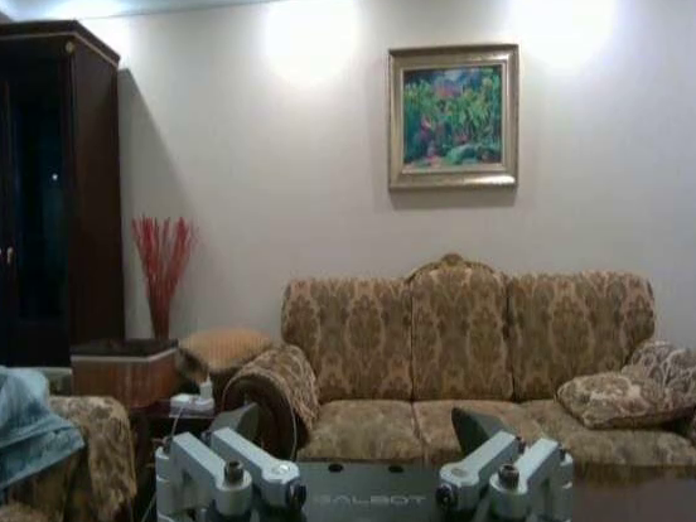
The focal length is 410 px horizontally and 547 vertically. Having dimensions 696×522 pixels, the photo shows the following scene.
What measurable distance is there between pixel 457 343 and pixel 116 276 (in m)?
2.211

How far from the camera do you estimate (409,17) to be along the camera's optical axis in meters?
2.647

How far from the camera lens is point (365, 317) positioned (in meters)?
2.329

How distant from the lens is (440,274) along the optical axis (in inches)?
93.65

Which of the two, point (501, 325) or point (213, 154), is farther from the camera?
point (213, 154)

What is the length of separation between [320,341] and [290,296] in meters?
0.263

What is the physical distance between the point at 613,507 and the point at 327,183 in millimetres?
1982

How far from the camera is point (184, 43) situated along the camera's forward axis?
2751 mm

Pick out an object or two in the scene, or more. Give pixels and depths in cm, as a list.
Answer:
- sofa (469, 354): 224.9 cm

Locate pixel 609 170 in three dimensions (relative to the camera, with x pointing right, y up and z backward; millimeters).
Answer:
(1601, 412, -2556)

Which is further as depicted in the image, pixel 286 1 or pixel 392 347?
pixel 286 1

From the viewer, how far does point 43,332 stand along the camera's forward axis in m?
2.357

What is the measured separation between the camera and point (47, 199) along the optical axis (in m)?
2.365

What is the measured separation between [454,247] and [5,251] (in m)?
2.716

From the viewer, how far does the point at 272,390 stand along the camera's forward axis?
1.790 m

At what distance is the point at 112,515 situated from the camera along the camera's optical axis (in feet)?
3.841

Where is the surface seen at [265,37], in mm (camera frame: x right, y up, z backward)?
(-544, 1103, -2711)
